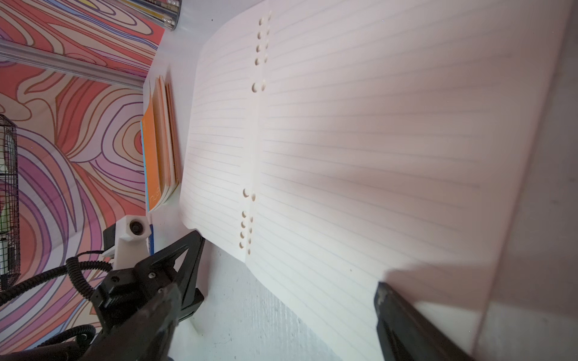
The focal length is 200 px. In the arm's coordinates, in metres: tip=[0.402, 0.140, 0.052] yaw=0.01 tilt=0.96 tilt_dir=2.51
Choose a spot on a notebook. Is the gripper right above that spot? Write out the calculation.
Notebook: at (366, 110)
Going straight down, the gripper lands at: (331, 273)
Gap right in the image ≈ 0.026 m
Gap up in the image ≈ 0.084 m
Image right, in the arm's axes = (cos(yaw), sin(yaw)) = (cos(0.01), sin(0.01)) = (1.000, 0.010)
Image up, in the arm's axes = (-sin(yaw), cos(yaw)) = (-0.010, 1.000)
Move = gap right · image right + gap up · image up = 0.026 · (1.000, 0.010) + 0.084 · (-0.010, 1.000) = (0.025, 0.084) m
New position = tip + move = (0.402, 0.140) + (0.025, 0.084) = (0.427, 0.224) m
Distance to move = √(0.025² + 0.084²) = 0.088 m
Lined up (within 0.02 m)? 0.088 ≥ 0.02, so no
